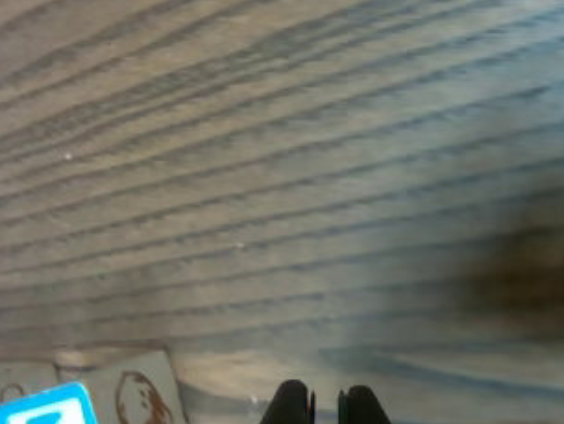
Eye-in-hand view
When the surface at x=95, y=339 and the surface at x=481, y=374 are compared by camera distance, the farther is the surface at x=95, y=339.
